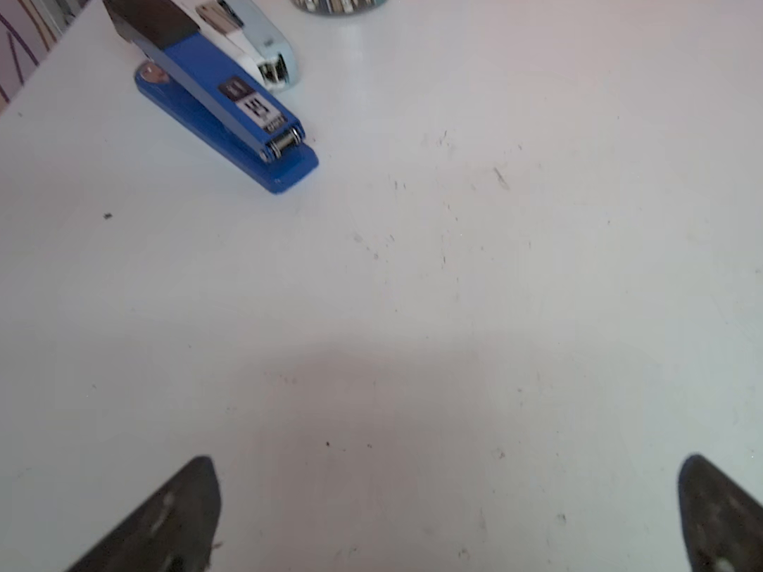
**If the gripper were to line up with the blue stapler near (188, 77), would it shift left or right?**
left

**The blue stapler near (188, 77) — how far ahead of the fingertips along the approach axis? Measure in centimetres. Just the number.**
18.9

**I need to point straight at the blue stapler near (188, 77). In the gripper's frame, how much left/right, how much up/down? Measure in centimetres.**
13.3 left, 3.7 up

